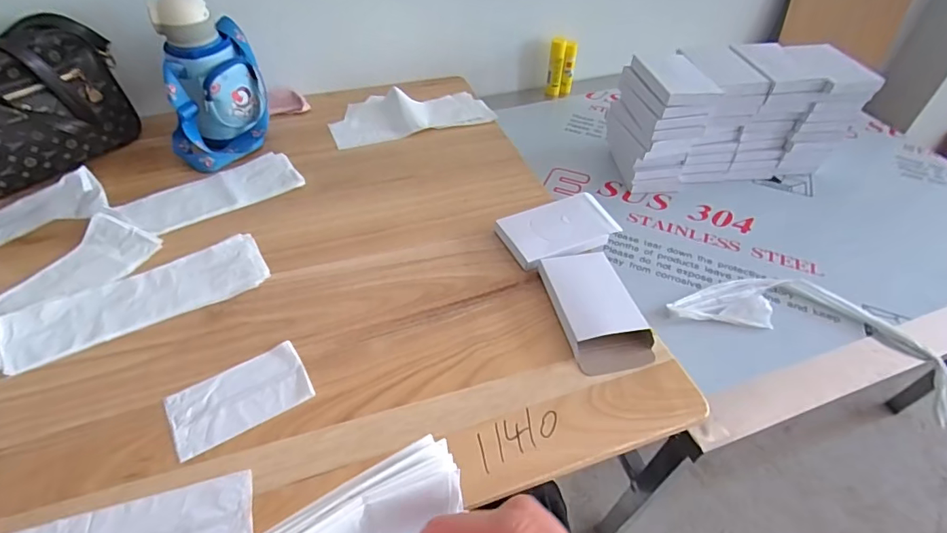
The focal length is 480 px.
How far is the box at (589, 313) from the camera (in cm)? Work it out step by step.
Edge pixels: (575, 255), (624, 370)
Actual span ≈ 14.3 cm
Span in the image = √((624 − 575)² + (370 − 255)²) = 125 px
Distance = focal length × actual span ÷ span in the image = 480 × 14.3 ÷ 125 = 54.9 cm
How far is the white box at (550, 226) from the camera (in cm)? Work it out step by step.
Edge pixels: (506, 246), (610, 214)
Actual span ≈ 14.5 cm
Span in the image = √((610 − 506)² + (246 − 214)²) = 109 px
Distance = focal length × actual span ÷ span in the image = 480 × 14.5 ÷ 109 = 63.9 cm
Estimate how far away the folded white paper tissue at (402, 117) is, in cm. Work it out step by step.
Edge pixels: (328, 127), (481, 99)
Actual span ≈ 27.1 cm
Span in the image = √((481 − 328)² + (127 − 99)²) = 156 px
Distance = focal length × actual span ÷ span in the image = 480 × 27.1 ÷ 156 = 83.4 cm
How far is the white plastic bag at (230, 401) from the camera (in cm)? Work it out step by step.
Edge pixels: (171, 431), (305, 368)
Actual span ≈ 14.5 cm
Span in the image = √((305 − 171)² + (431 − 368)²) = 148 px
Distance = focal length × actual span ÷ span in the image = 480 × 14.5 ÷ 148 = 47.0 cm
